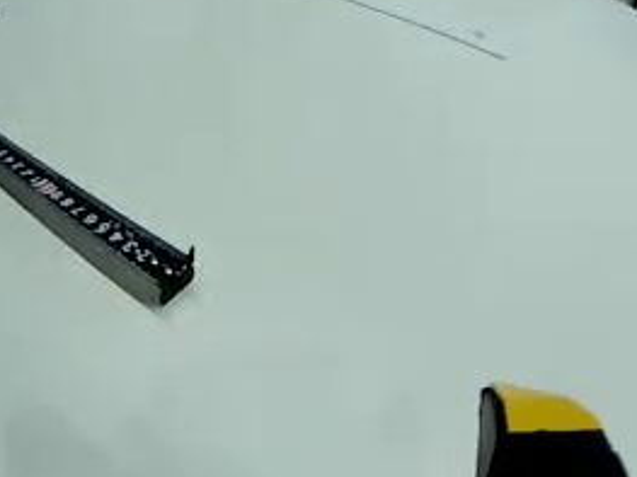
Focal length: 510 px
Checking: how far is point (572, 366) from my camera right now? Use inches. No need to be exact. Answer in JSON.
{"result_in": 10}

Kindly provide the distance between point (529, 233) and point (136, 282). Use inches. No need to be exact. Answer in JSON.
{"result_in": 10}

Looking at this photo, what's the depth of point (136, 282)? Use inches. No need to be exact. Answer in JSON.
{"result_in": 10}

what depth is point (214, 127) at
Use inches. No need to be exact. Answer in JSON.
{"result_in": 14}

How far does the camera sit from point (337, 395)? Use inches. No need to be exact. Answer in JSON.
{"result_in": 9}

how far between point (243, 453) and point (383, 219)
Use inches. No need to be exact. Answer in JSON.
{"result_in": 7}

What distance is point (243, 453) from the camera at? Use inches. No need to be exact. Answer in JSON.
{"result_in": 8}

